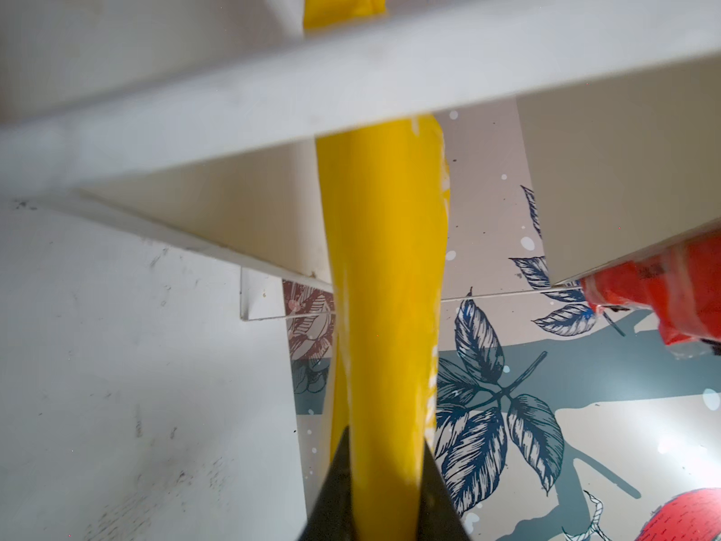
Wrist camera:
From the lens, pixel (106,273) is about 22cm away.
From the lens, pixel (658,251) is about 14cm away.
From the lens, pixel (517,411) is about 42cm away.
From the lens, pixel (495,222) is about 43cm away.
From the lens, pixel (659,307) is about 15cm away.
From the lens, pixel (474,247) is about 44cm away.
